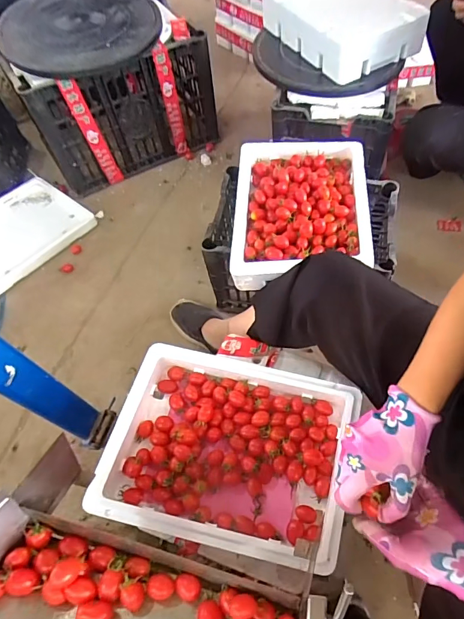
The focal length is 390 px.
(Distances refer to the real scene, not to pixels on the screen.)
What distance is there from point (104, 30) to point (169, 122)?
0.25 m

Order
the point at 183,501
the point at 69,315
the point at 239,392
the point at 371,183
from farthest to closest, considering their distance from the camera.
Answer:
the point at 69,315
the point at 371,183
the point at 239,392
the point at 183,501

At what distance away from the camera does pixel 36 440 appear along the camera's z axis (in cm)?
86.3

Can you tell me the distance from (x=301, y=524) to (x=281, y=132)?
3.048ft

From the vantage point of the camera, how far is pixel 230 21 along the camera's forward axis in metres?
1.49

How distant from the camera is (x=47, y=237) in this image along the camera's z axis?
1160mm

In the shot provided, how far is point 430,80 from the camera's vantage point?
1.40m

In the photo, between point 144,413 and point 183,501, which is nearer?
point 183,501

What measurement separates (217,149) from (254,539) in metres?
1.12

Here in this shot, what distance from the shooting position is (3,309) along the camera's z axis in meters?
1.06

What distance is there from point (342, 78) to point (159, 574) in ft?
3.37

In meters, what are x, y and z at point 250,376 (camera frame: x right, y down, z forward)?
(0.037, 0.112, 0.607)

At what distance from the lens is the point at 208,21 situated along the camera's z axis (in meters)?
1.72

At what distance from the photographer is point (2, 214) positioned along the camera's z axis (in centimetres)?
121.2

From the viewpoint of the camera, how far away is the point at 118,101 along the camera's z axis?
3.673 feet

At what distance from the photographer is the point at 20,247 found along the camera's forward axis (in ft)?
3.75

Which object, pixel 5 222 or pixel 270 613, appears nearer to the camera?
pixel 270 613

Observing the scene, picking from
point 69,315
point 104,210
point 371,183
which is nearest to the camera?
point 371,183

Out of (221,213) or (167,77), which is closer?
(221,213)

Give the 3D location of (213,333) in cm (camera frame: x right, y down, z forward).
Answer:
(-2.6, 6.2, 85.4)

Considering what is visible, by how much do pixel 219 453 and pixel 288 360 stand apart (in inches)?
7.95

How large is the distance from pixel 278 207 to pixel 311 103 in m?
0.37

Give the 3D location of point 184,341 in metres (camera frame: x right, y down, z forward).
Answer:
(-0.098, 0.089, 0.951)
